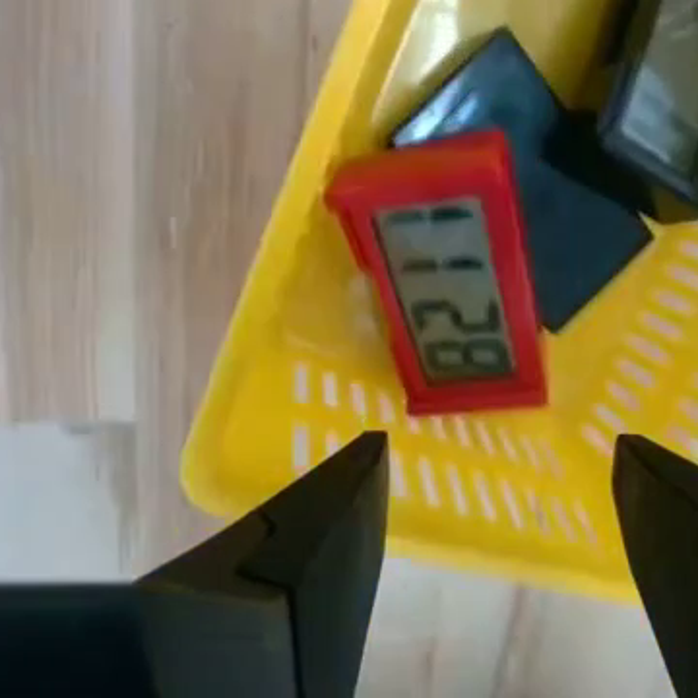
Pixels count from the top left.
1. I'm aiming for the dark grey block located at (687, 82): left or right from here? Tell me briefly.
Hmm, right.
2. Tell me how much farther the gripper must advance to line up with the digit display located at (441, 276). Tell me briefly.
Estimated 3.3 cm.
3. how far from the black block located at (538, 190) are the gripper tips right now
Tell me briefly.
Approximately 6.4 cm.
